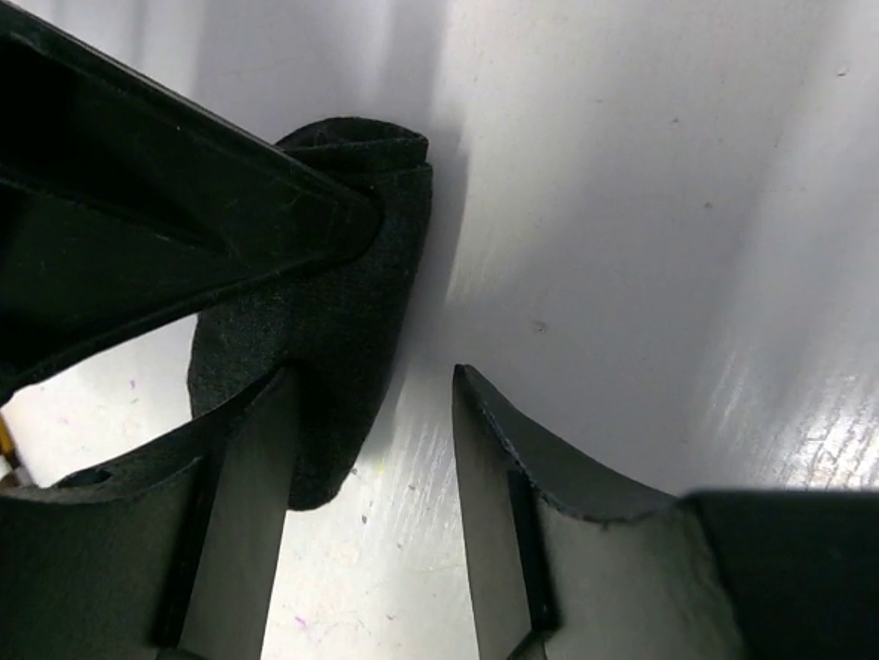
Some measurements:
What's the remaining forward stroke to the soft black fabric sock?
0.2 inches
